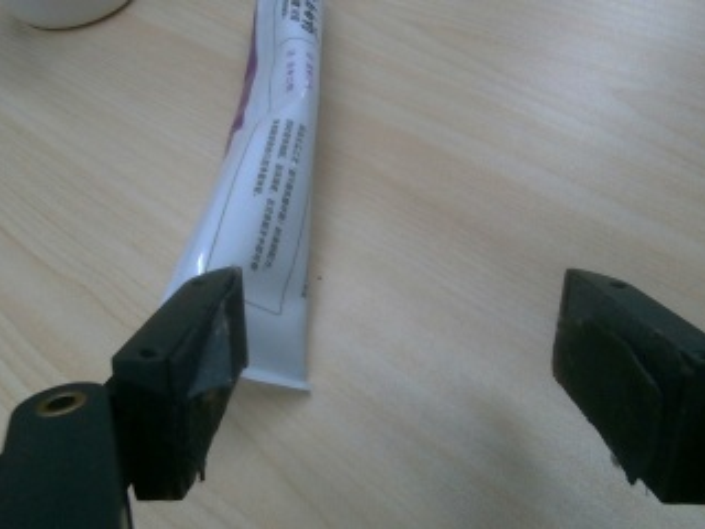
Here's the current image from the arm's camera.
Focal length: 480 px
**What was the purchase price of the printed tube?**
The photo cannot show its price.

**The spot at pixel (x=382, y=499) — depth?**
Around 121 millimeters

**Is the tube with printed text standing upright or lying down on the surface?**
The tube is lying down on the surface.

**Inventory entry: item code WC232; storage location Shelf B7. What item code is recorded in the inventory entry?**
The recorded item code is WC232.

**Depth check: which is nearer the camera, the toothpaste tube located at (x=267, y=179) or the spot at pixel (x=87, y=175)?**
The toothpaste tube located at (x=267, y=179)

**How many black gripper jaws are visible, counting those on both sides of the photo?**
There are two black gripper jaws visible, one on each side.

